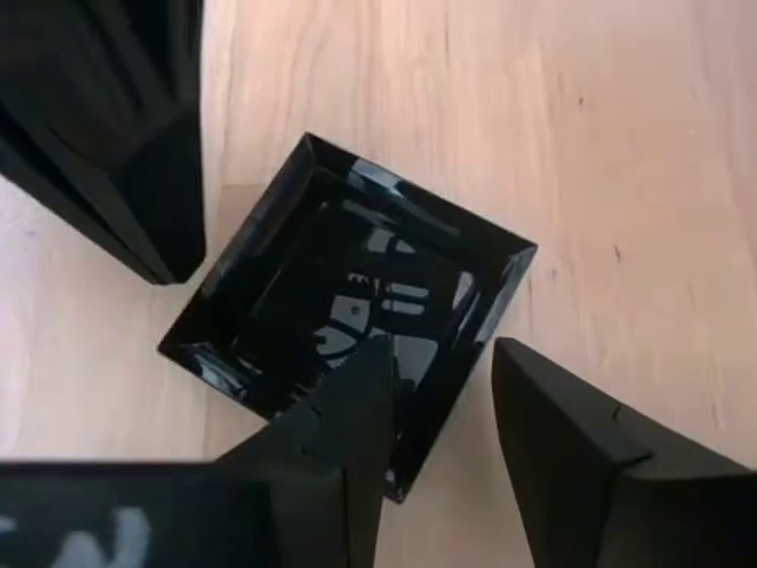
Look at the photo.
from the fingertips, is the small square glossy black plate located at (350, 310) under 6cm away yes
